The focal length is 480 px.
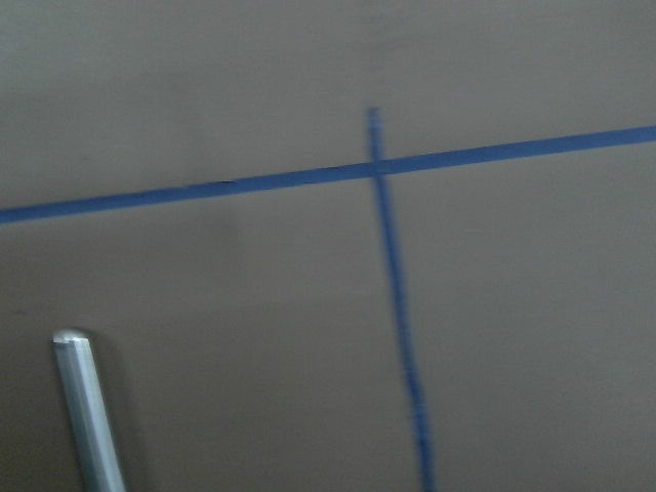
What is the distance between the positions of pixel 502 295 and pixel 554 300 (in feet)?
0.111

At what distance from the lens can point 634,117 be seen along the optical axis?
309 mm

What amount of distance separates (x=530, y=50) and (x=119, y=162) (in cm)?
28.4

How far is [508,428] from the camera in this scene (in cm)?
32.1

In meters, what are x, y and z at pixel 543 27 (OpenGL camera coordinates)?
(0.140, 0.144, -0.309)

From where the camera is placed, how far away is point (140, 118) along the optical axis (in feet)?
1.062

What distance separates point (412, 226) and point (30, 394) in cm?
29.1

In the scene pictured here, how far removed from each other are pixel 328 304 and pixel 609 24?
0.259 metres

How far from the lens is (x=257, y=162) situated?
32.1 cm

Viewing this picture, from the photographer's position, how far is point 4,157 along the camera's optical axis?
12.99 inches

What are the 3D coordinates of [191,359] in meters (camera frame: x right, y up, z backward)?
(-0.094, -0.076, -0.328)

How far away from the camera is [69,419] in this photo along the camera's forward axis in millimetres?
333

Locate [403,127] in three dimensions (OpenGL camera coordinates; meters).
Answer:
(0.050, 0.080, -0.316)

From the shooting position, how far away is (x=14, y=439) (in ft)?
1.102

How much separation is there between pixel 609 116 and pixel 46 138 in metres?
0.378

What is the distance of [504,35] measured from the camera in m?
0.310

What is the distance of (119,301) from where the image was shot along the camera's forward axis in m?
0.329
